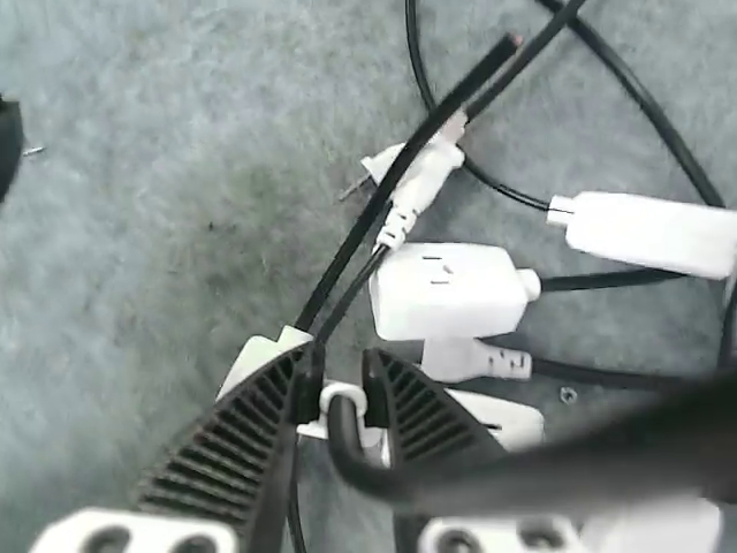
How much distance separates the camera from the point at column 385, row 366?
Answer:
120 millimetres
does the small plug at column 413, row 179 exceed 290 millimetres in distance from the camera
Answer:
no
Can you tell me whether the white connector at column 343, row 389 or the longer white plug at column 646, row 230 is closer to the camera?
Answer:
the white connector
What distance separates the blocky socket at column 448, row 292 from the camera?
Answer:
173 millimetres
